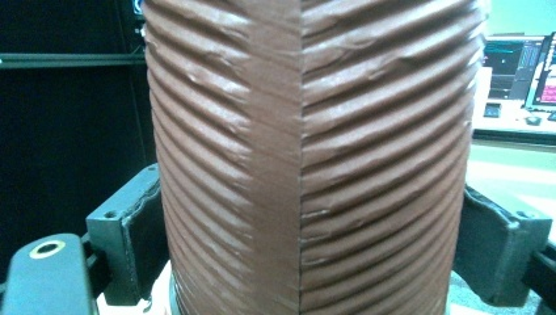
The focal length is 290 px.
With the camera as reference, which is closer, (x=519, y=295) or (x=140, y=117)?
(x=519, y=295)

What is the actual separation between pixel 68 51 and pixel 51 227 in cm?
56.6

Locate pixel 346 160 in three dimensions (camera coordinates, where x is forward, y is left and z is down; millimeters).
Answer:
(45, -11, 1)

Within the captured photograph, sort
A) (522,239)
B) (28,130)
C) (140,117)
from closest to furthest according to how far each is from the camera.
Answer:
(522,239) → (28,130) → (140,117)

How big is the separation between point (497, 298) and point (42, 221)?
1145 mm

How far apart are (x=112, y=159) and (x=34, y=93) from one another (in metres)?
0.337

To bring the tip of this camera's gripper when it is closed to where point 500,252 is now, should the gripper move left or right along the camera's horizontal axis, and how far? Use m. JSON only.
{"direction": "right", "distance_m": 0.044}

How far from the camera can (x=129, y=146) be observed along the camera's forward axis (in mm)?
1158

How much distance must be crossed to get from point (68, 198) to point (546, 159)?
1.908 m

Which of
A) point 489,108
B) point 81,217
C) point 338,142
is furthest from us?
point 489,108

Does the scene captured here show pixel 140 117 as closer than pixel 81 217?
No

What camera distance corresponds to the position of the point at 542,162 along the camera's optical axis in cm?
125.0

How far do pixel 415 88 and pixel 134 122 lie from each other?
4.221 feet

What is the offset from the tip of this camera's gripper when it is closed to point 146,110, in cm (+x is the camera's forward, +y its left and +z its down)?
(110.1, 56.9, -20.4)

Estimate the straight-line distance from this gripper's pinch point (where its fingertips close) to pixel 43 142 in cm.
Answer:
105.1

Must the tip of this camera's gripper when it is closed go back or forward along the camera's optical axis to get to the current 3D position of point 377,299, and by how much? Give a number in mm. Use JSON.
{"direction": "back", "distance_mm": 57}

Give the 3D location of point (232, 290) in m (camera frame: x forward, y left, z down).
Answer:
(0.055, 0.009, 0.026)

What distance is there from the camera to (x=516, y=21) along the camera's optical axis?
61.99 inches

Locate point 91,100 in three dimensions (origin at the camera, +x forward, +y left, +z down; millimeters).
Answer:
(990, 651, -198)

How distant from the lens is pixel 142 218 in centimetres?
7.1

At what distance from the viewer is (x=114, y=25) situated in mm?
1042

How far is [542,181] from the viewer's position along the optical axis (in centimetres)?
126.2

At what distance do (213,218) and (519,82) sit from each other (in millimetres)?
2045

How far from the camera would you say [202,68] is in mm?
45

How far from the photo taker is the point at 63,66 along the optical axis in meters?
0.883

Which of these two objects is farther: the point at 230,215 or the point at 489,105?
the point at 489,105

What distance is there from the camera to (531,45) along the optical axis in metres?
1.496
